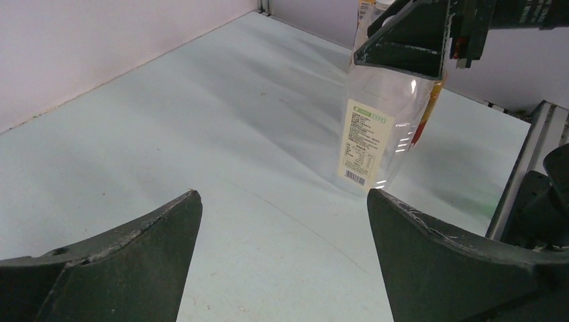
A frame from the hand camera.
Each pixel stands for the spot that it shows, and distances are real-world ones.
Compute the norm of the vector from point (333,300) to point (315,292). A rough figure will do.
About 2 centimetres
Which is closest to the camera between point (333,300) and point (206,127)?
Point (333,300)
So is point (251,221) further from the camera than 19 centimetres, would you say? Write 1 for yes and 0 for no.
1
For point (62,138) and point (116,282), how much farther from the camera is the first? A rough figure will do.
About 41 centimetres
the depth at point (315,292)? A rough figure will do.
About 34 centimetres
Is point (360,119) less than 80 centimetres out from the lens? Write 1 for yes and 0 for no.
1
